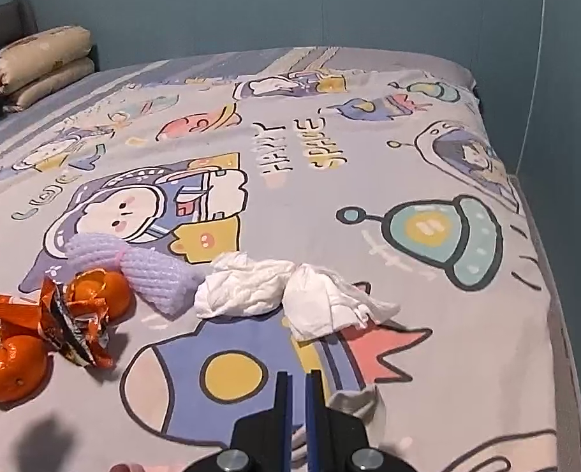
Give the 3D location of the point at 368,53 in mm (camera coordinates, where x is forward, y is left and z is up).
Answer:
(1299, -278, 671)

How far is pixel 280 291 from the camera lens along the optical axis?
29.0 centimetres

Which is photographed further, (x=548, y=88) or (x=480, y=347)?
(x=548, y=88)

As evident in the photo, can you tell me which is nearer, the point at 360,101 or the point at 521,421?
the point at 521,421

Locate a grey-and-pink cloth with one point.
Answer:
[355,404]

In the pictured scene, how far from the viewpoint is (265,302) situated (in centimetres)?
28.8

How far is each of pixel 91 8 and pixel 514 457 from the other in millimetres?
2268

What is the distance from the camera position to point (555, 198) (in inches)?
40.24

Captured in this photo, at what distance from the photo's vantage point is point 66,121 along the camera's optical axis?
912 mm

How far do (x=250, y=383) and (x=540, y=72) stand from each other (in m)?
1.549

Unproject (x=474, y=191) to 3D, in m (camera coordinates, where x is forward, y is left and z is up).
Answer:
(0.432, -0.218, 0.058)

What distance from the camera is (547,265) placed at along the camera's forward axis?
1.000m

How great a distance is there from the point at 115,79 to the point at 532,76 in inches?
65.02

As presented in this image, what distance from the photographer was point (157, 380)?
245 millimetres

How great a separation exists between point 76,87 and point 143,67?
0.314m

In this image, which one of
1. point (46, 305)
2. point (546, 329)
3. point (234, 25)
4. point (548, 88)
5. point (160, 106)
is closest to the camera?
point (46, 305)

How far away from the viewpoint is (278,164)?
49.8 centimetres

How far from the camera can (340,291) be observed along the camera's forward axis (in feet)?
0.896
